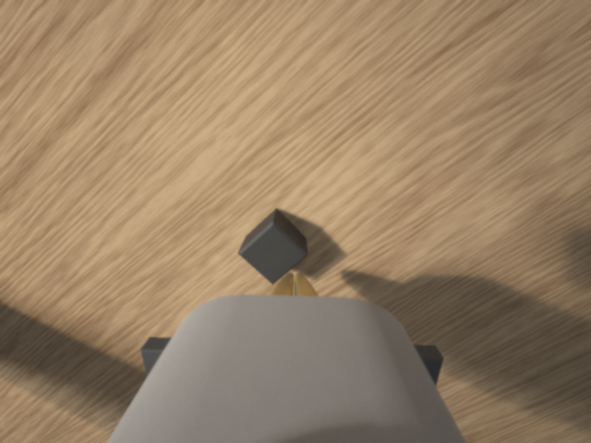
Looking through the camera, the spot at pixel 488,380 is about 0.201 m away.
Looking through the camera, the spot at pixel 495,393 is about 0.206 m away.
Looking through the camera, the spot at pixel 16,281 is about 0.171 m away.
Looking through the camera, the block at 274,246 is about 0.133 m away.
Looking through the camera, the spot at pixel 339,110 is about 0.137 m away.
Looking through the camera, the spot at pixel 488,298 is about 0.176 m away.
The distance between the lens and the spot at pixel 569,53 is 0.128 m.
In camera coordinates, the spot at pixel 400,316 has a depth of 0.181 m.
